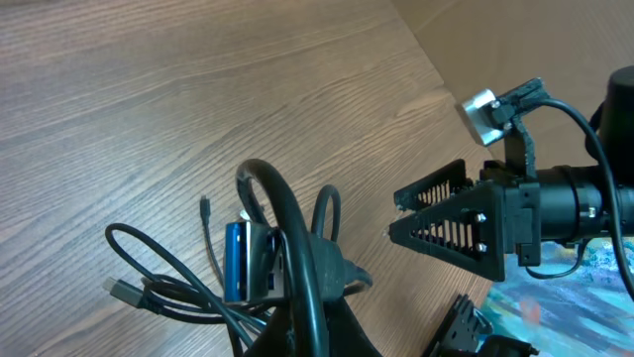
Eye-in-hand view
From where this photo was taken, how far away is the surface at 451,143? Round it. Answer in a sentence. The depth is 79 centimetres.
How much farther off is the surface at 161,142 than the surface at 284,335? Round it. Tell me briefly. 38 centimetres, approximately.
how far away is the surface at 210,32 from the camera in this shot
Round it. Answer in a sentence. It's about 53 centimetres away.
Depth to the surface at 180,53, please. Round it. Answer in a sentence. The camera is 49 centimetres from the surface at 180,53.
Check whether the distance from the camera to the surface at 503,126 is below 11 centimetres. No
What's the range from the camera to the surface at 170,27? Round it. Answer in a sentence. I'd say 50 centimetres.
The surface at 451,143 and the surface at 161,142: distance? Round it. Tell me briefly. Somewhere around 65 centimetres.
